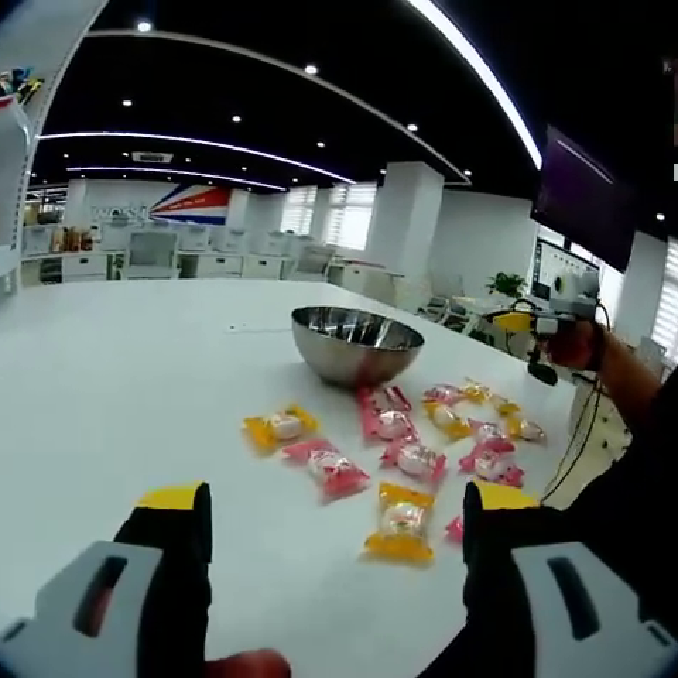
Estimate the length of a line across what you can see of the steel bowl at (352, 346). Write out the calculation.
True size: about 15.8 cm
Edge pixels: (294, 339), (413, 358)
Apparent size = sqrt((413 - 294)^2 + (358 - 339)^2) = 121 px
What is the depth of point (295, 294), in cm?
103.7
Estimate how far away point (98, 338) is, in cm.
40.5
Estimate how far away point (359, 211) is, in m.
5.420
